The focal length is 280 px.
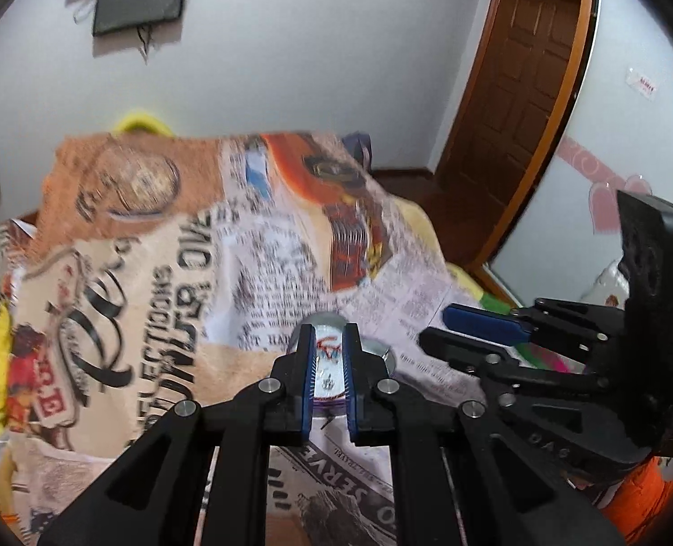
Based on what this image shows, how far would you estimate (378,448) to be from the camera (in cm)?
19.9

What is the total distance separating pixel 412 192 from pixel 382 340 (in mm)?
1871

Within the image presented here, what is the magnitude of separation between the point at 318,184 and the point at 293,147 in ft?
0.519

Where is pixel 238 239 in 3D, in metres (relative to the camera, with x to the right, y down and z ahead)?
(-0.115, -0.039, 0.308)

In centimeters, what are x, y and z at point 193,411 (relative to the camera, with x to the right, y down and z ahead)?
(-4.0, 4.0, 6.4)

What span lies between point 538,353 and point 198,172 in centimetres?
67.9

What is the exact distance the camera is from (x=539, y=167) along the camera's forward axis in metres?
0.852

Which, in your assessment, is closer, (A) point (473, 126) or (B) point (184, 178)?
(B) point (184, 178)

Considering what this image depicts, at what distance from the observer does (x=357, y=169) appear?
2.174 feet

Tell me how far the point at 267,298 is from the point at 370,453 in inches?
7.50

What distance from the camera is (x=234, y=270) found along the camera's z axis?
28.4 centimetres

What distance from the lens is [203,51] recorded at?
0.802 metres

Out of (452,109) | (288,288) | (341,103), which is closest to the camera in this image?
(288,288)

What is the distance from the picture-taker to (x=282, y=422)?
6.9 centimetres

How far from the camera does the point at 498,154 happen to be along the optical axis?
1.540 m

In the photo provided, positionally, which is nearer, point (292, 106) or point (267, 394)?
point (267, 394)

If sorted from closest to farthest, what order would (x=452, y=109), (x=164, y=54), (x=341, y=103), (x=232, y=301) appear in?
(x=232, y=301)
(x=164, y=54)
(x=341, y=103)
(x=452, y=109)

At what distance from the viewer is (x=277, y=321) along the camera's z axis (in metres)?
0.282

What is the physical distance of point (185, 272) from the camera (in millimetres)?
278

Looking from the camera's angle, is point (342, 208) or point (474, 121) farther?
point (474, 121)

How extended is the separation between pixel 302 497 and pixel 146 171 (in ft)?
1.801

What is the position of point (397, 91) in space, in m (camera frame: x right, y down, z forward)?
(0.398, -1.162, 1.467)

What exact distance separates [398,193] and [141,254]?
1.850 m
